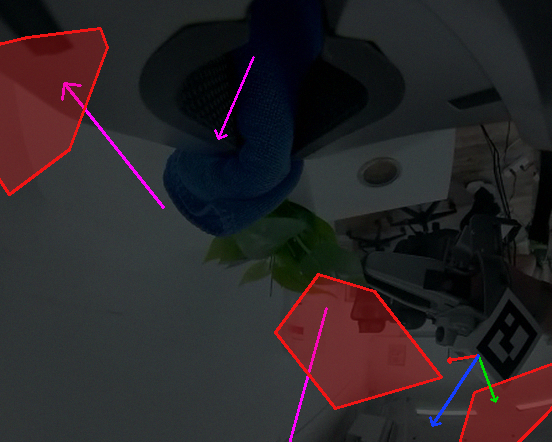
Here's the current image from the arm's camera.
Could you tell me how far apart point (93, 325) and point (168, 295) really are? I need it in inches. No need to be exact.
12 inches
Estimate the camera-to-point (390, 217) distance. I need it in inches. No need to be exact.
69 inches
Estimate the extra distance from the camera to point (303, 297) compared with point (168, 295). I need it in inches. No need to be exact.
25 inches
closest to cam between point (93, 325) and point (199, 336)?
Point (93, 325)
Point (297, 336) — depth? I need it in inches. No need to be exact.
46 inches
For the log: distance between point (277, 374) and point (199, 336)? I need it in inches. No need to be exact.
30 inches
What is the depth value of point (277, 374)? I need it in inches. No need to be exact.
42 inches
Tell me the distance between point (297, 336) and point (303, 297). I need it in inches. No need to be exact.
11 inches
